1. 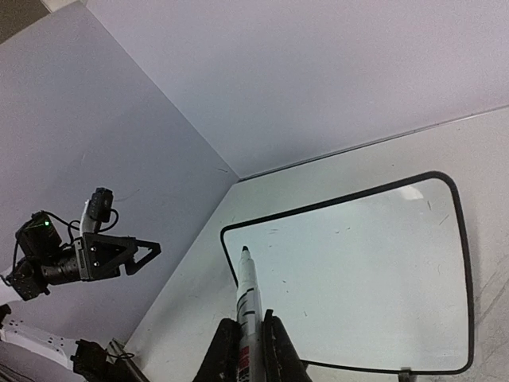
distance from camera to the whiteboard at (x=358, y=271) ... 24 cm
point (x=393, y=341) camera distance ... 23 cm
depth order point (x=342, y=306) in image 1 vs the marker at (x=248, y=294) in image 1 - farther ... point (x=342, y=306) in image 1
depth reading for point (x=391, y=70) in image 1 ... 50 cm
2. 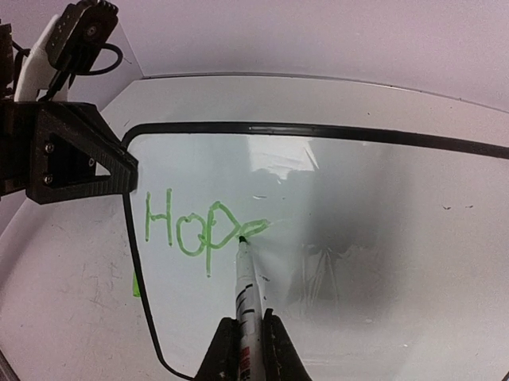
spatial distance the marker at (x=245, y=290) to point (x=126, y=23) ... 81 cm
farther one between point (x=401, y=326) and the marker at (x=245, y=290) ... point (x=401, y=326)
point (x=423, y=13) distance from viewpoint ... 34 cm
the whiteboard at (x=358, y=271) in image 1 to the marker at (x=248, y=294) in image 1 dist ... 18 cm
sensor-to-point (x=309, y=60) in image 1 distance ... 59 cm
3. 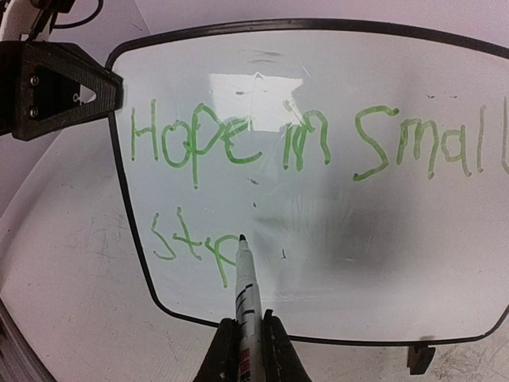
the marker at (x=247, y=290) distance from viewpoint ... 10 cm
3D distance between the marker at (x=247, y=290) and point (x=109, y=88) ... 14 cm
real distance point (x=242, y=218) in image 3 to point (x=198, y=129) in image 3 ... 6 cm
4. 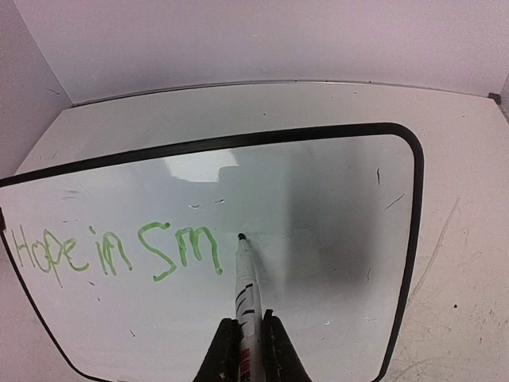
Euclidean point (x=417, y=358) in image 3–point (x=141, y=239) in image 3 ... 23 cm
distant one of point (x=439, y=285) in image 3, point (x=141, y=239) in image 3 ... point (x=141, y=239) in image 3
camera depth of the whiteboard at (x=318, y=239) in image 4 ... 13 cm
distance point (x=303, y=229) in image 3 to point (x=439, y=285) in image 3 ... 10 cm
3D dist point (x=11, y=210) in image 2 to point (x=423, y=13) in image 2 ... 92 cm
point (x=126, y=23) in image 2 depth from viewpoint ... 63 cm
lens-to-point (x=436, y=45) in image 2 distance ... 37 cm
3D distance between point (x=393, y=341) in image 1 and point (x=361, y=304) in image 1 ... 6 cm
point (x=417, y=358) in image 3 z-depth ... 15 cm
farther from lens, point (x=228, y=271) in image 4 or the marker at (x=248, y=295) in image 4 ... point (x=228, y=271) in image 4
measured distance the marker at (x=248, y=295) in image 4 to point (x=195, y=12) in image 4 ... 53 cm
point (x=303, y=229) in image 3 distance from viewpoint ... 15 cm
